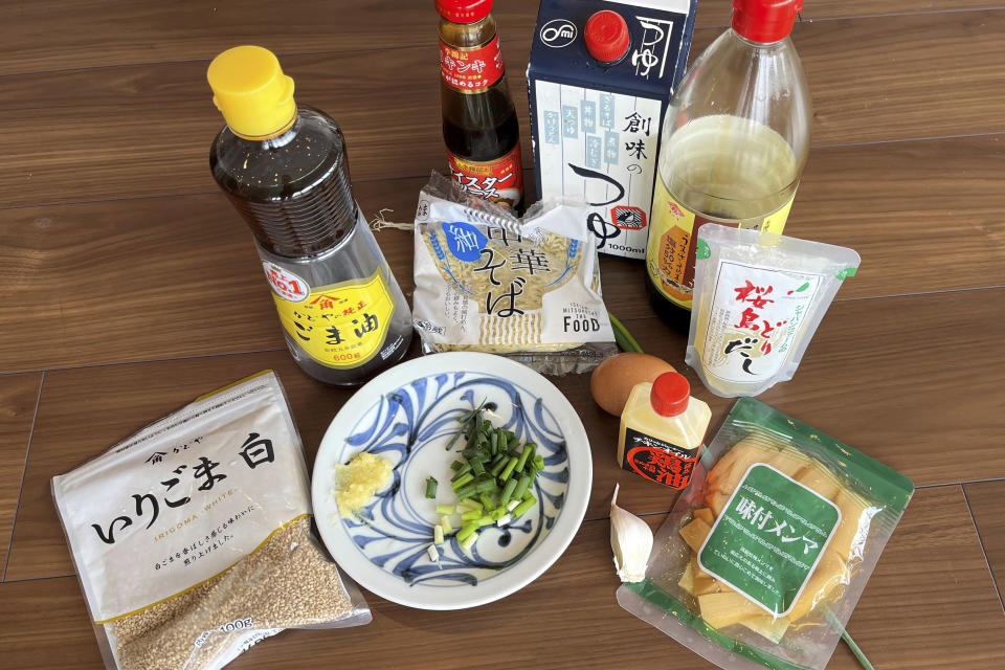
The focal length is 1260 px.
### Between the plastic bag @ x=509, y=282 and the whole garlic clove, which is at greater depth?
the plastic bag

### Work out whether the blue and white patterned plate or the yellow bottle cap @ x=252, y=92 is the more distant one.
the blue and white patterned plate

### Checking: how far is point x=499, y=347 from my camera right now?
84.5 centimeters

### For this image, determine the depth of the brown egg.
79.0 centimeters

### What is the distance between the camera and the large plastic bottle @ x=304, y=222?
74.4 centimeters

